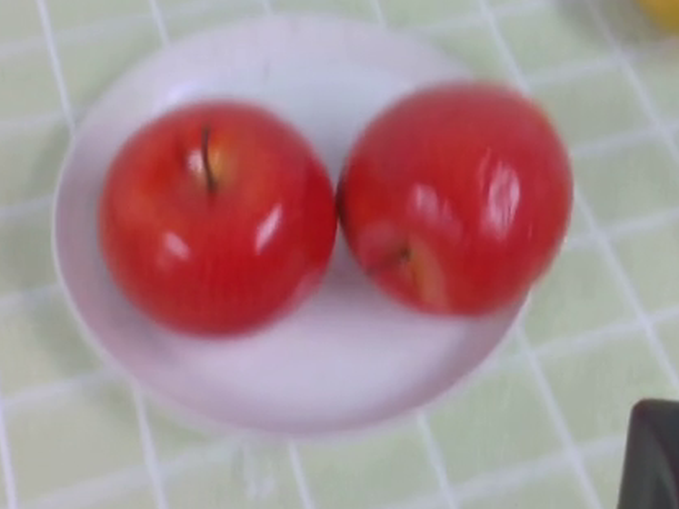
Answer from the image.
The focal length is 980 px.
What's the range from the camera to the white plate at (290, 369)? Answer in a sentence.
The white plate at (290, 369) appears at a camera distance of 35.8cm.

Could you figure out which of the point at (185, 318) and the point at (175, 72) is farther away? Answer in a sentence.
Comparing how far the point at (185, 318) and the point at (175, 72) are from the camera, the farther is the point at (175, 72).

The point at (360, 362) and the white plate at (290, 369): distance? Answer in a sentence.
The point at (360, 362) and the white plate at (290, 369) are 2.6cm apart.

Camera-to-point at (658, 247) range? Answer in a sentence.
The range from the camera to the point at (658, 247) is 38.4cm.

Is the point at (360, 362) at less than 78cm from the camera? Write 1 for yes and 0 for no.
1

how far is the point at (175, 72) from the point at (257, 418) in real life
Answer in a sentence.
From the point at (257, 418) to the point at (175, 72) it is 15.4cm.

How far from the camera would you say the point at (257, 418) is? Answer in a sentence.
From where the picture was taken, the point at (257, 418) is about 34.1cm away.

